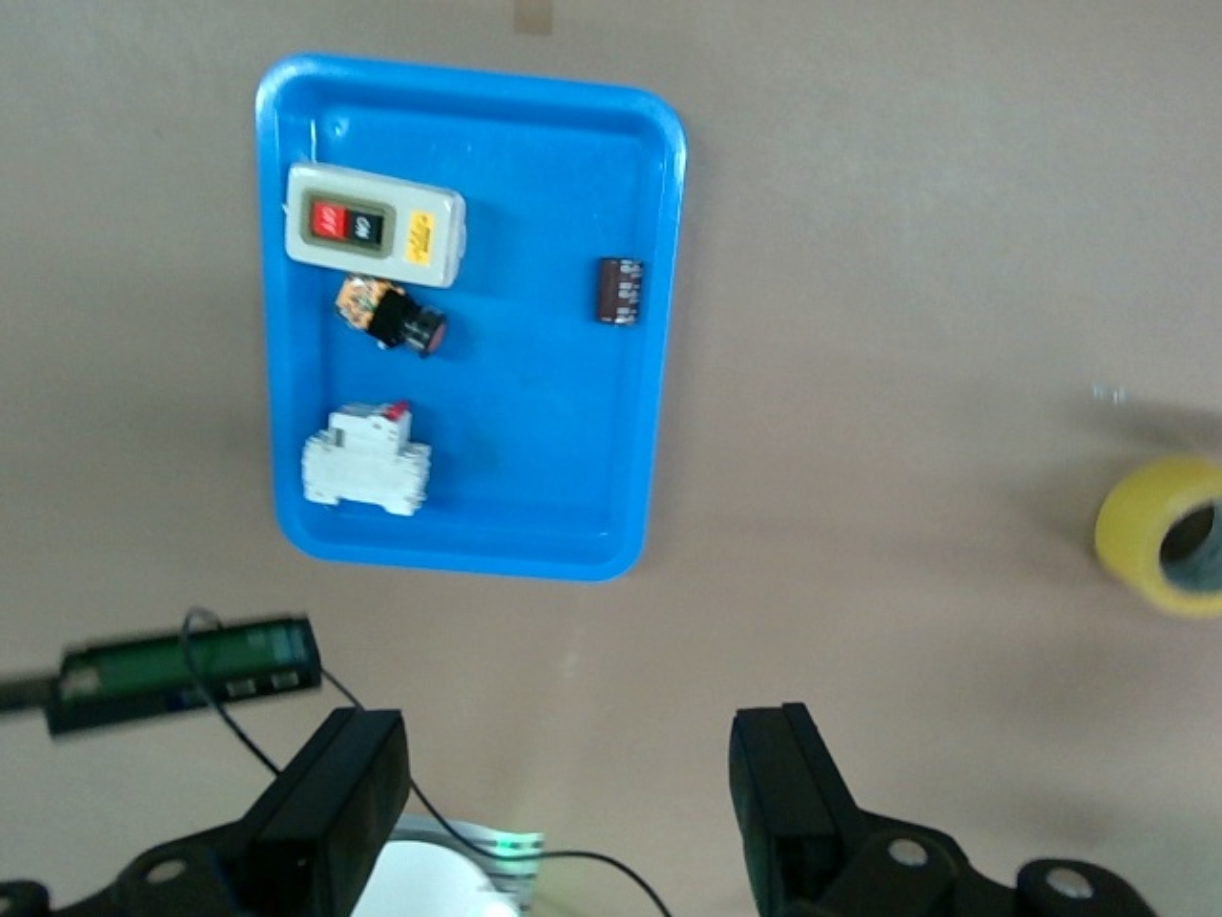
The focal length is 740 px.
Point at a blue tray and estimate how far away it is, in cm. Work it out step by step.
Pixel: (537, 400)
Edge pixels: (430, 567), (476, 72)
Size in pixels = sqrt((476 - 430)^2 + (567 - 72)^2) = 497 px
Actual size ≈ 33.4 cm
Distance from the camera = focal length * actual size / size in pixels = 740 * 33.4 / 497 = 49.7 cm
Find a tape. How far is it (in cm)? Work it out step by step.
Pixel: (1159, 516)
Edge pixels: (1158, 461), (1158, 606)
Size in pixels = 606 - 461 = 145 px
Actual size ≈ 10.8 cm
Distance from the camera = focal length * actual size / size in pixels = 740 * 10.8 / 145 = 55.1 cm
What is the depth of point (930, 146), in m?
0.48
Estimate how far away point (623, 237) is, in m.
0.50
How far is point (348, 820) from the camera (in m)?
0.15
